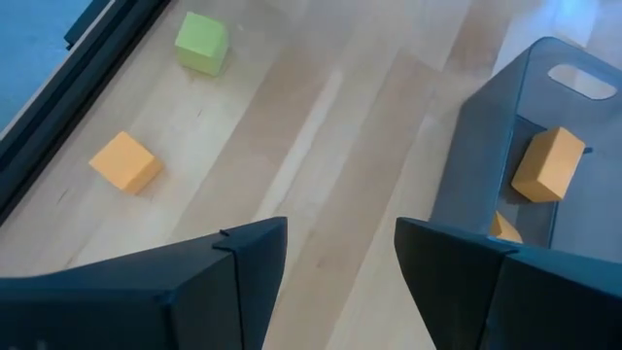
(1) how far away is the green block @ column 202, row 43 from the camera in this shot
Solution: approx. 239 mm
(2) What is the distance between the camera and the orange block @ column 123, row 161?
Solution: approx. 213 mm
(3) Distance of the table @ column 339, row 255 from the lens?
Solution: approx. 256 mm
